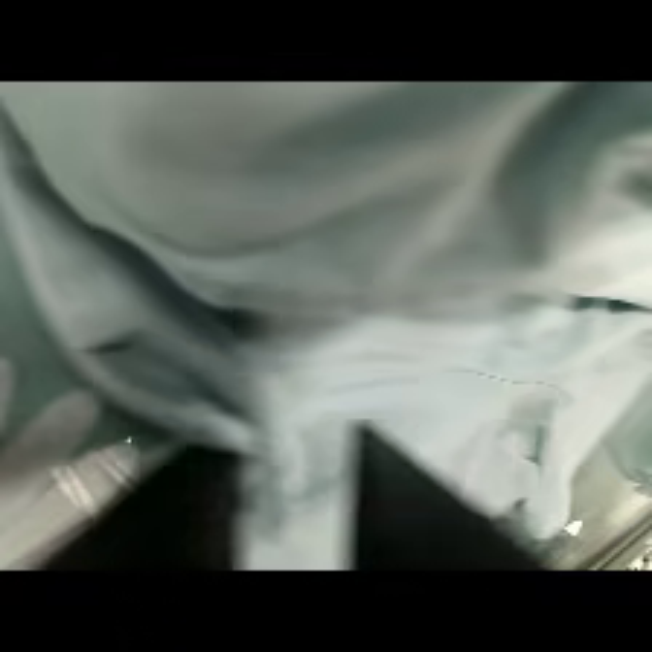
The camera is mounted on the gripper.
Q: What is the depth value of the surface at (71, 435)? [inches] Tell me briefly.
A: 5.9 in.
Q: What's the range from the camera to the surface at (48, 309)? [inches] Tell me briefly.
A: Somewhere near 5.2 in.
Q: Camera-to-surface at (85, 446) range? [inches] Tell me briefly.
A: Roughly 6.0 in from the viewpoint.
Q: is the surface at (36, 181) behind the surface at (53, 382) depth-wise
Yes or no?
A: no
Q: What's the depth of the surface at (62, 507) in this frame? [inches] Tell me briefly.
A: Around 6.1 in.
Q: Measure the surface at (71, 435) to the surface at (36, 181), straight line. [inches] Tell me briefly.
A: 2.2 in or so.
